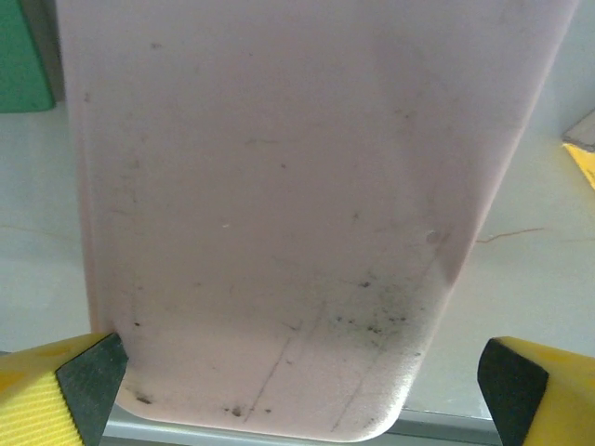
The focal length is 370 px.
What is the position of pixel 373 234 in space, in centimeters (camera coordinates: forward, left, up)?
(7.8, -1.7, -0.2)

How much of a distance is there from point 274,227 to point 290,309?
0.022 m

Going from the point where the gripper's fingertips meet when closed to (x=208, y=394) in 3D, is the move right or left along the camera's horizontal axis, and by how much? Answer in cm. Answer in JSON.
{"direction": "left", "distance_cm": 2.5}

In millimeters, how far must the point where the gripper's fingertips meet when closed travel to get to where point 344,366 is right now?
12

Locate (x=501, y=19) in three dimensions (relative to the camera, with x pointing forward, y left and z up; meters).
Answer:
(0.061, -0.035, 0.034)

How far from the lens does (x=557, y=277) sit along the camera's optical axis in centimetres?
11.8

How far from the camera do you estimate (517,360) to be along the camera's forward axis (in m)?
0.079

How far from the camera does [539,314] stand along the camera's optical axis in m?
0.125

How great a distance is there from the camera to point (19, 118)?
0.315ft

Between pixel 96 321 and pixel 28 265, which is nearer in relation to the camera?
pixel 96 321

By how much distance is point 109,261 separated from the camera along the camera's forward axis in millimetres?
81

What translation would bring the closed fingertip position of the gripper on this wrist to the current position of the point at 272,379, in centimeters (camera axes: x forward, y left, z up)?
(0.2, 0.7, -0.8)

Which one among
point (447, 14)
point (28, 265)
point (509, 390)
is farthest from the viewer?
point (28, 265)

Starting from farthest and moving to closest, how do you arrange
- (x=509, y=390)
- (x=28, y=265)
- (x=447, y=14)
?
(x=28, y=265) → (x=509, y=390) → (x=447, y=14)

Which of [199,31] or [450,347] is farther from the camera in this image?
[450,347]

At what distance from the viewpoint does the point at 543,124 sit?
9.7 centimetres

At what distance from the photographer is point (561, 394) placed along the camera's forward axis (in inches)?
2.63

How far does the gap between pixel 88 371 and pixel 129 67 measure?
6.5 cm

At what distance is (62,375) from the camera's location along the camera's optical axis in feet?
0.237

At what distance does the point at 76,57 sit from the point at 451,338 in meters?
0.135

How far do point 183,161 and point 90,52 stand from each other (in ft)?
0.079

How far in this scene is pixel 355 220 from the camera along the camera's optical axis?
76 millimetres

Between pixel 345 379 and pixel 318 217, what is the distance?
1.88 inches

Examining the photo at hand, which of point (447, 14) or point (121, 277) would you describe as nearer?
point (447, 14)

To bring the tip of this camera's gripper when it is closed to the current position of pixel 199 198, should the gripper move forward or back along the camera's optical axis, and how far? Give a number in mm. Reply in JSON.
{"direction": "back", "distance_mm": 20}

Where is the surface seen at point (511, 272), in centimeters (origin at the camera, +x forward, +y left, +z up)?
(11.7, -7.0, -1.6)

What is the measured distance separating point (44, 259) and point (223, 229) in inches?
2.99
